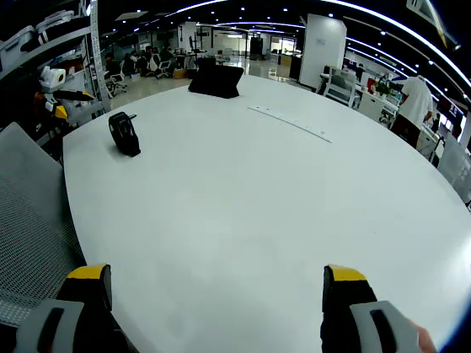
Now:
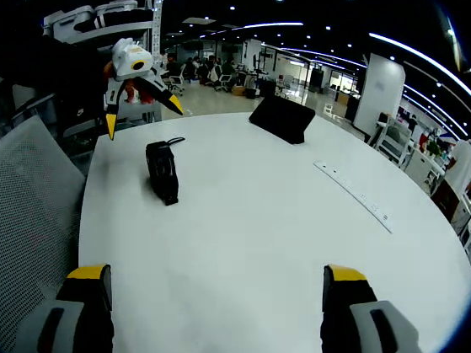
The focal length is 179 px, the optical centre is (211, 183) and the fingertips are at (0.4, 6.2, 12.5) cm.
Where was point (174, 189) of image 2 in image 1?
[136, 144]
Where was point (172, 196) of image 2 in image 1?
[135, 149]
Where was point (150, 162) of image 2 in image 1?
[113, 129]
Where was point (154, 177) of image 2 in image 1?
[119, 140]
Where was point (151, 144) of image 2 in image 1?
[112, 116]
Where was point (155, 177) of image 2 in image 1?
[119, 139]
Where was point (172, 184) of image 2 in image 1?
[133, 142]
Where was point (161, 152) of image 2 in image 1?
[121, 117]
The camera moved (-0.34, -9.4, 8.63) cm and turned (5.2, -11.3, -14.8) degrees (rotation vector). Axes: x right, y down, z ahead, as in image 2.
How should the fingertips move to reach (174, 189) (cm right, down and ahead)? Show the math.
Same point in image 1: (136, 144)
Lens distortion: too large to triangulate
Depth ≈ 31.2 cm
Right of the camera = (x - centre x) * depth / focal length = (174 - 211) * 31.2 / 179 = -6.4 cm
Down from the camera = (y - centre y) * depth / focal length = (189 - 183) * 31.2 / 179 = 1.0 cm
Offset = (right, down, depth) - fingertips = (-6.4, 1.0, 31.2) - (0.4, 6.2, 12.5) = (-6.8, -5.2, 18.7) cm
If I closed now, would that point be between the fingertips? no
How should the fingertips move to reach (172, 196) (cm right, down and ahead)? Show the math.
Same point in image 1: (135, 149)
Lens distortion: too large to triangulate
Depth ≈ 31.0 cm
Right of the camera ≈ -6.9 cm
Down from the camera ≈ 2.2 cm
Offset = (right, down, depth) - fingertips = (-6.9, 2.2, 31.0) - (0.4, 6.2, 12.5) = (-7.3, -4.0, 18.5) cm
If I closed now, would that point be between the fingertips? no
